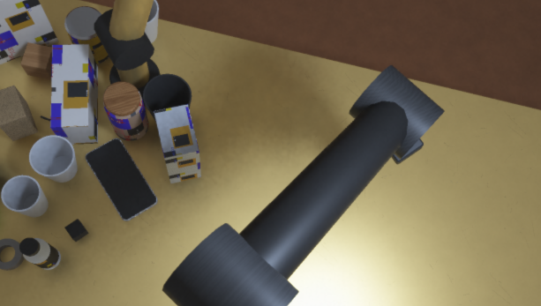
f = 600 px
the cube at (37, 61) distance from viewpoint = 122 centimetres
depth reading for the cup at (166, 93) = 122 centimetres
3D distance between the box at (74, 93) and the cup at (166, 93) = 17 centimetres
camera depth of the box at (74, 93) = 115 centimetres
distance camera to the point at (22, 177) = 110 centimetres
